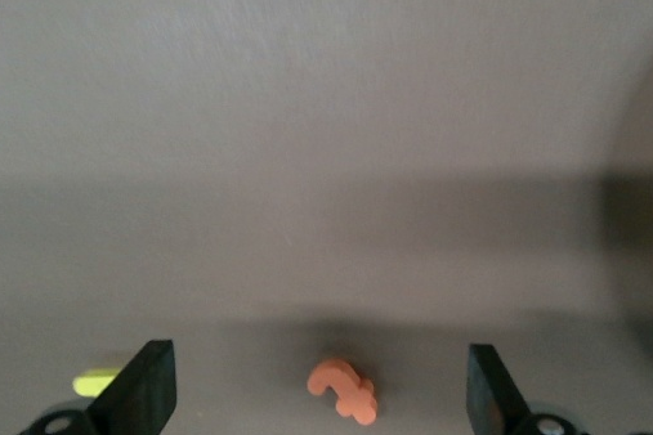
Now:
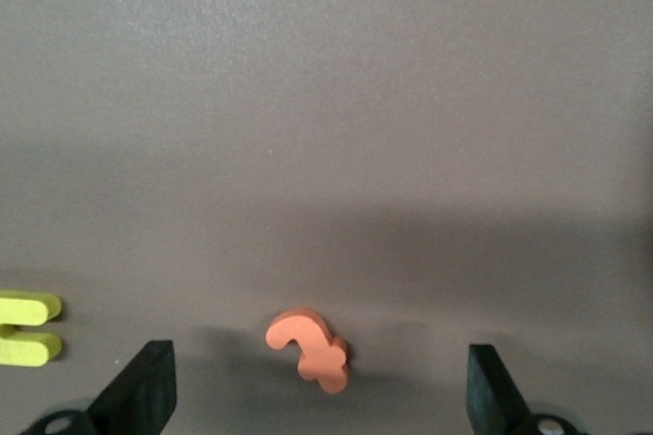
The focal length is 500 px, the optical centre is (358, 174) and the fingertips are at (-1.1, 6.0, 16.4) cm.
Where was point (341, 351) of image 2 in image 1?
[369, 392]
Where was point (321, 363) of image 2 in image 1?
[354, 402]
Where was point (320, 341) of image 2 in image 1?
[351, 386]
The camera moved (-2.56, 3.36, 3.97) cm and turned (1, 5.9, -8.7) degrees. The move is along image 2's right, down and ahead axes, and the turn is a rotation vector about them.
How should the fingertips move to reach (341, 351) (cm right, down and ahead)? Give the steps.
Match in image 1: (369, 392)
Lens distortion: small
Corrected for the turn = (369, 392) rotated by (-1, -5.9, 8.7) degrees = (283, 399)
Parallax in x = 283 - 341 = -58 px
Pixels from centre = 283 - 358 = -75 px
Depth = (focal length · move right - pixels from centre · move ahead) / parallax = (500 · (-2.56) - (-75) · 3.97) / (-58) = (-1280 - (-297.75)) / (-58) = -982.25 / (-58) = 16.9 cm
Right of the camera = (x - centre x) · depth / focal length = (341 - 358) · 16.9 / 500 = -0.6 cm
Down from the camera = (y - centre y) · depth / focal length = (351 - 174) · 16.9 / 500 = 6.0 cm
From the fingertips = (right, down, depth) - fingertips = (-0.6, 6.0, 16.9) - (-1.1, 6.0, 16.4) = (0.5, 0.0, 0.5) cm
Between the fingers? maybe
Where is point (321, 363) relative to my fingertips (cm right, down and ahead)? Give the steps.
Match in image 1: (354, 402)
Lens distortion: small
Corrected for the turn = (354, 402) rotated by (-1, -5.9, 8.7) degrees = (266, 408)
Parallax in x = 266 - 321 = -55 px
Pixels from centre = 266 - 358 = -92 px
Depth = (focal length · move right - pixels from centre · move ahead) / parallax = (500 · (-2.56) - (-92) · 3.97) / (-55) = (-1280 - (-365.24)) / (-55) = -914.76 / (-55) = 16.6 cm
Right of the camera = (x - centre x) · depth / focal length = (321 - 358) · 16.6 / 500 = -1.2 cm
Down from the camera = (y - centre y) · depth / focal length = (363 - 174) · 16.6 / 500 = 6.3 cm
From the fingertips = (right, down, depth) - fingertips = (-1.2, 6.3, 16.6) - (-1.1, 6.0, 16.4) = (-0.1, 0.3, 0.2) cm
Between the fingers? yes
